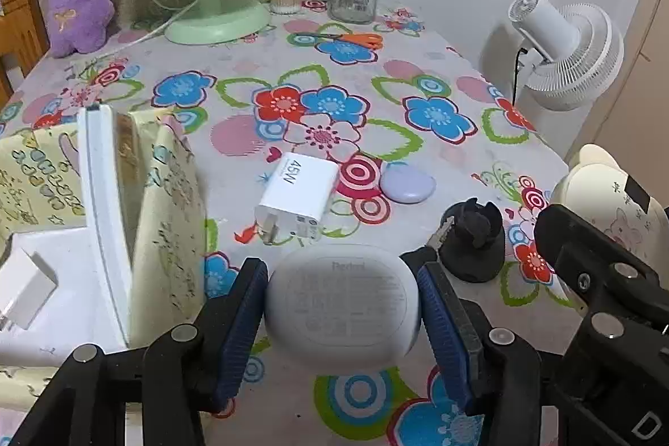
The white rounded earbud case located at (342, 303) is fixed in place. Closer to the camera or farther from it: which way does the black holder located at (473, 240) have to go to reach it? Closer.
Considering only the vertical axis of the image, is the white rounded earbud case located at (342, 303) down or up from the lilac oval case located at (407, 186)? Down.
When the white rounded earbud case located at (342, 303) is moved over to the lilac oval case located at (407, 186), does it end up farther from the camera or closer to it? Farther.
